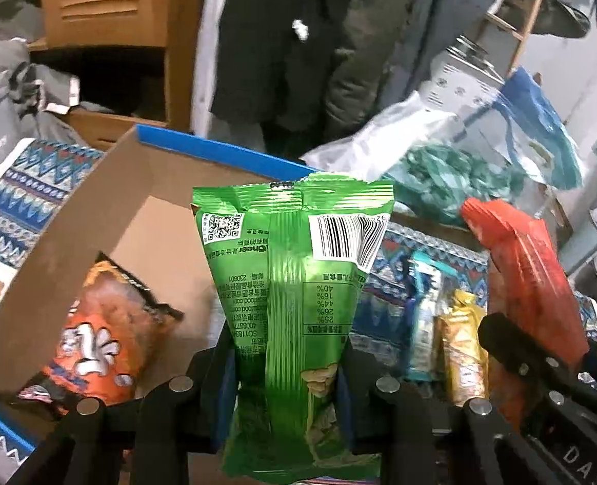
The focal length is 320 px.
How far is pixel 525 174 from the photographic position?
435 mm

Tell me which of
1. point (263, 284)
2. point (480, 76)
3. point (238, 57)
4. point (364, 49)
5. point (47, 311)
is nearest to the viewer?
point (263, 284)

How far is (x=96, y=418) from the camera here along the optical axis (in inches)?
2.20

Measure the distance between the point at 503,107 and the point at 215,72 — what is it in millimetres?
528

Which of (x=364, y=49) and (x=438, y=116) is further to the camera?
(x=438, y=116)

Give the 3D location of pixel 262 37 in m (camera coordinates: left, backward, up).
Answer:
(0.056, -0.441, 0.341)

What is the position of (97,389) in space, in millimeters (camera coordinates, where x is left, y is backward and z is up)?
(142, -173, -106)

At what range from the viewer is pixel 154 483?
0.041 metres

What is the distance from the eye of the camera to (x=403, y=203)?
51.6 centimetres

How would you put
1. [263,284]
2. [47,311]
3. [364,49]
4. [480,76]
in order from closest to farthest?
1. [263,284]
2. [47,311]
3. [364,49]
4. [480,76]

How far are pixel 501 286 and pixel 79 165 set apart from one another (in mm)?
495

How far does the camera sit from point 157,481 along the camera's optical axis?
4.2cm

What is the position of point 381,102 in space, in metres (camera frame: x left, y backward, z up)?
(-0.149, -0.505, 0.247)

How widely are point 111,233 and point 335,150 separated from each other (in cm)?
38.7

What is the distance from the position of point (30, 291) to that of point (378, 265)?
0.361 meters

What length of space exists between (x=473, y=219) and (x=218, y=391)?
131 millimetres

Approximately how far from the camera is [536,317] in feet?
0.348

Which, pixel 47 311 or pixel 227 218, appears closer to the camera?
pixel 227 218

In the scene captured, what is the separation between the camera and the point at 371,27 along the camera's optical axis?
1.282 feet

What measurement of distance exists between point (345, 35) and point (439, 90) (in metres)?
0.341

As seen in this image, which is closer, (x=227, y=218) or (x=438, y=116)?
(x=227, y=218)

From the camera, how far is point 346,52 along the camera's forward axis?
0.434 m

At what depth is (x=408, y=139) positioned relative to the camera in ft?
1.666
